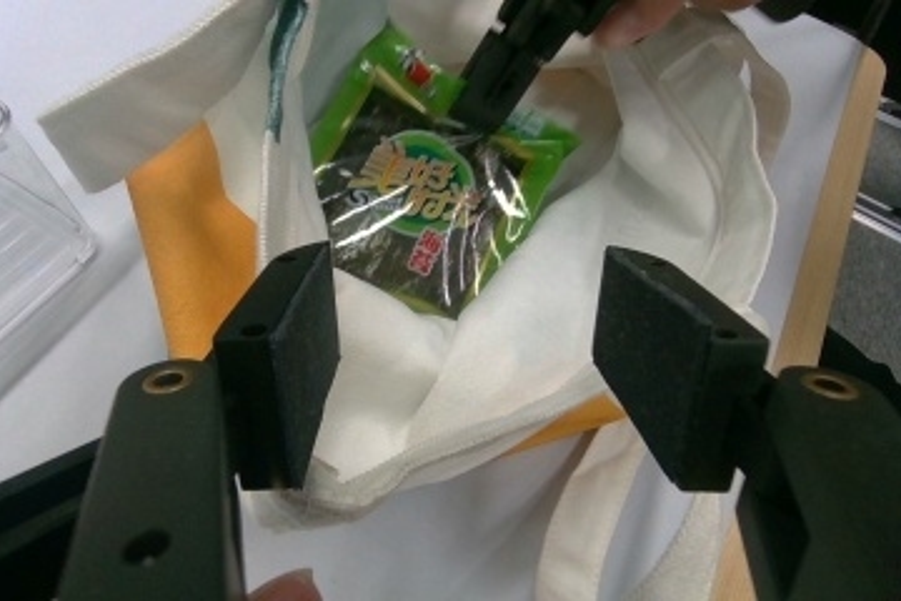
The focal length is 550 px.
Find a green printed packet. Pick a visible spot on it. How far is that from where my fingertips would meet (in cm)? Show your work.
Where the fingertips would meet: at (454, 277), depth ≈ 10.8 cm
Green printed packet: at (431, 186), depth ≈ 24.5 cm
Forward = object depth − fingertip depth = 24.5 − 10.8 = 13.7 cm
Right of the fingertips ≈ -0.4 cm
Down from the fingertips ≈ -4.7 cm
Distance = √(forward² + right² + down²) = √(13.7² + (-0.4)² + (-4.7)²) = 14.5 cm
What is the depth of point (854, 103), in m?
0.38
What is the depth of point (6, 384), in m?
0.22
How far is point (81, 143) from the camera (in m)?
0.14
